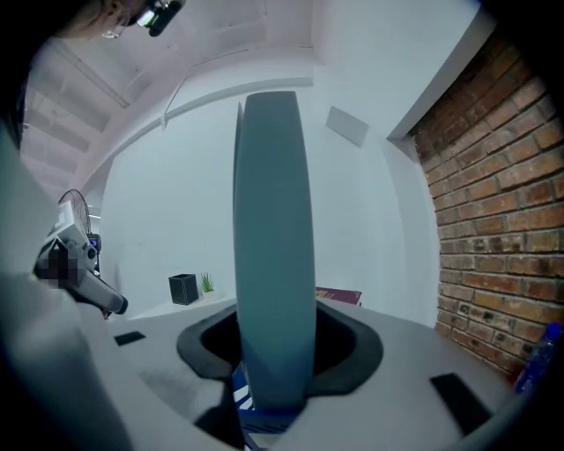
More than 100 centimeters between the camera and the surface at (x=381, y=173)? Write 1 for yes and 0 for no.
0
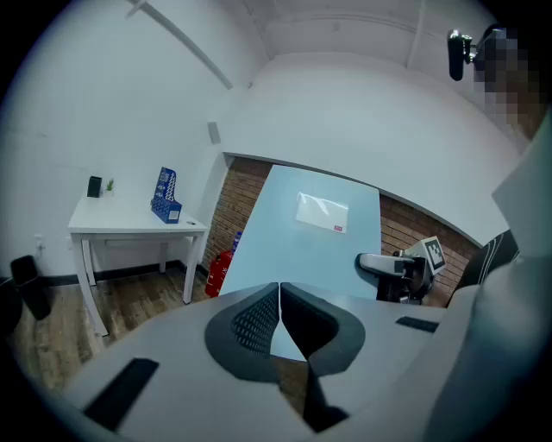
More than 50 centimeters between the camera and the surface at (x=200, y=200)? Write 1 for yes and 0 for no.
1
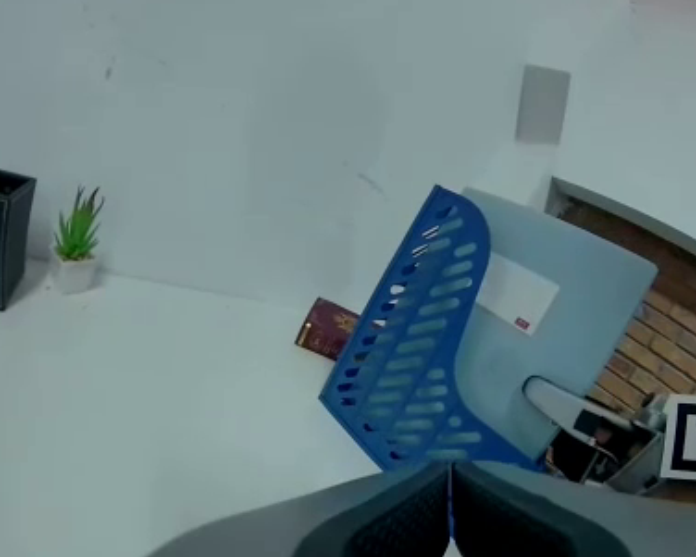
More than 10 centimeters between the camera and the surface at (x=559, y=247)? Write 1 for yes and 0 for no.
1
